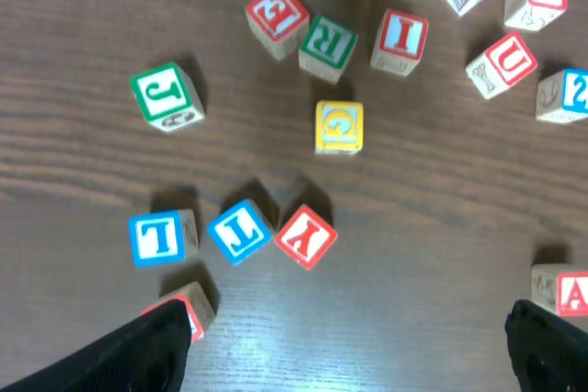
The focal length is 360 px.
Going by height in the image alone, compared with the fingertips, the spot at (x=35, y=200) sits higher.
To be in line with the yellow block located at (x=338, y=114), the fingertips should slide 0.4 cm left.
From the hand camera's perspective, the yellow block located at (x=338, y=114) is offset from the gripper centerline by 1.8 cm up.
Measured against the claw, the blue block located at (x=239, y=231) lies left.
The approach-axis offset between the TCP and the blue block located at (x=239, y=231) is 11.7 cm.
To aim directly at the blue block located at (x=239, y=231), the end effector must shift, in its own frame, down.
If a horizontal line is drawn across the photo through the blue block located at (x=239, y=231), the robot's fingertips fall below it.
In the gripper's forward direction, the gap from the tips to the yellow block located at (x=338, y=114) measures 15.7 cm.
